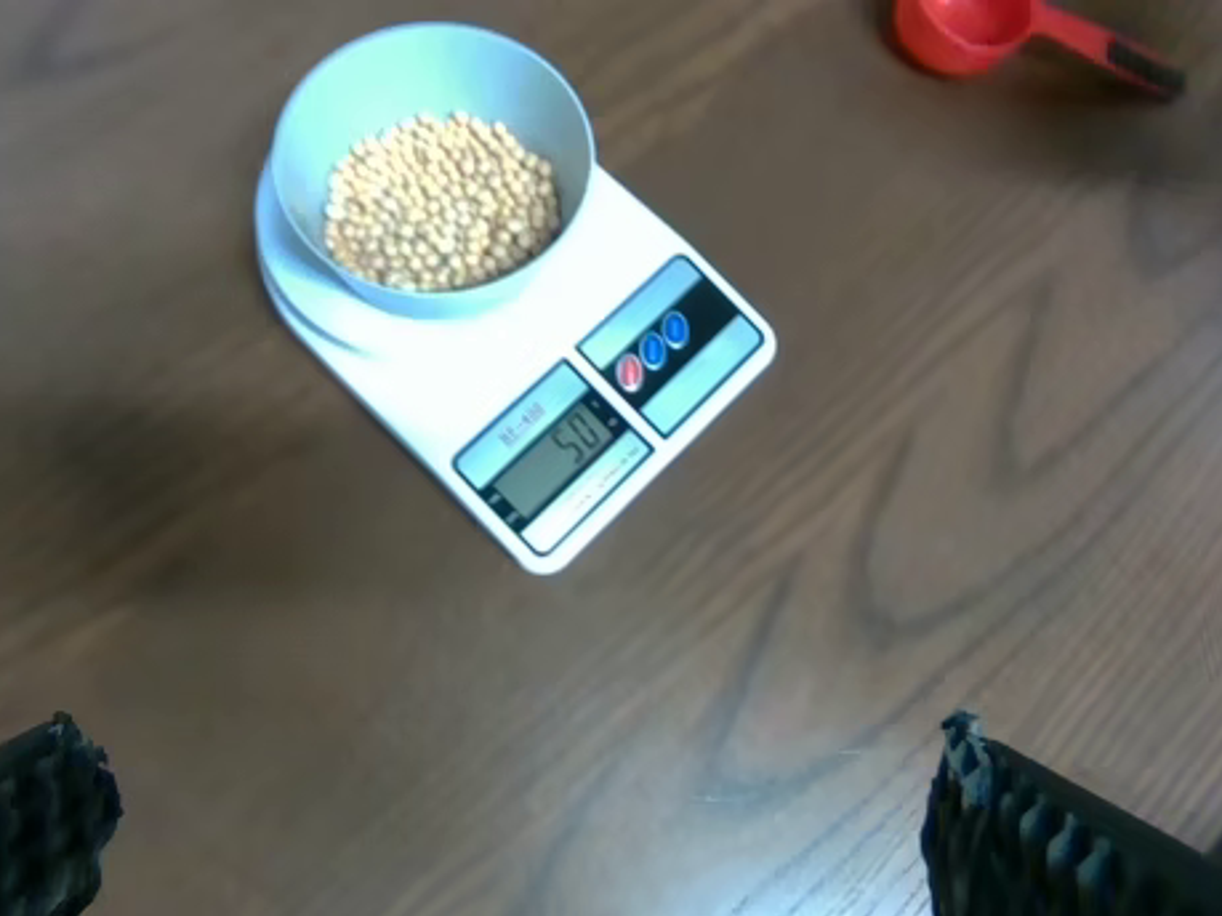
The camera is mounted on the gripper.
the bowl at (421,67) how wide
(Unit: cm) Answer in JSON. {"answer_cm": 11.7}
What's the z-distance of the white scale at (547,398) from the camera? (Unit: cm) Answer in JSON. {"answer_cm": 36.3}
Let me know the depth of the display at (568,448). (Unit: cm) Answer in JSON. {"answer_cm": 36.0}
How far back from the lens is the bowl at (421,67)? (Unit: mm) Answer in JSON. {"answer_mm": 348}
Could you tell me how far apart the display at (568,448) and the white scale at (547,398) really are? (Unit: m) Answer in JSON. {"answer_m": 0.023}
